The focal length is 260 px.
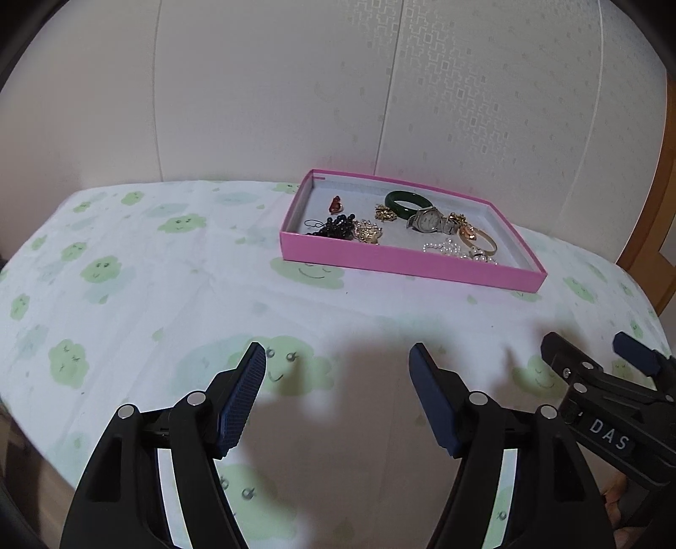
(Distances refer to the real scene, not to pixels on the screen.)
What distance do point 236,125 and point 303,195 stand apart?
173 millimetres

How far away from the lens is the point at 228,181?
14.72 inches

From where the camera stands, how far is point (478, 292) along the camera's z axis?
23.5 centimetres

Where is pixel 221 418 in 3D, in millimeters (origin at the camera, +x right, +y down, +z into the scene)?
(-36, 42, 67)

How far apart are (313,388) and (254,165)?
35.6 centimetres

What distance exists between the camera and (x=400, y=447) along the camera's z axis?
0.13 meters

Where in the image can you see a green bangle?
(405, 202)

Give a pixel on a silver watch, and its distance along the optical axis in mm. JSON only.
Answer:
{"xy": [427, 220], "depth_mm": 299}

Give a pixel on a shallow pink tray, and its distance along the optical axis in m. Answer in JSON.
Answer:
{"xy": [405, 259], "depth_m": 0.228}

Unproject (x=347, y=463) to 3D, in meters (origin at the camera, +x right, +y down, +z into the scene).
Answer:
(0.005, 0.099, 0.117)

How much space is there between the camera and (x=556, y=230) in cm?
39.0

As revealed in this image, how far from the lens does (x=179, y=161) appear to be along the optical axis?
361mm

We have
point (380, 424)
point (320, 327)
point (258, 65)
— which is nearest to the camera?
point (380, 424)

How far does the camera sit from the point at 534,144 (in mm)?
295

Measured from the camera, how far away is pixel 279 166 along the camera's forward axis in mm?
373

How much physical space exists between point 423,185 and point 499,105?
0.19m

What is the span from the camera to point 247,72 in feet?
0.88

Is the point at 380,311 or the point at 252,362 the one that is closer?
the point at 252,362

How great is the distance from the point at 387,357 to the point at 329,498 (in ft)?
0.33

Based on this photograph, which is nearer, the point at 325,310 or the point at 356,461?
the point at 356,461
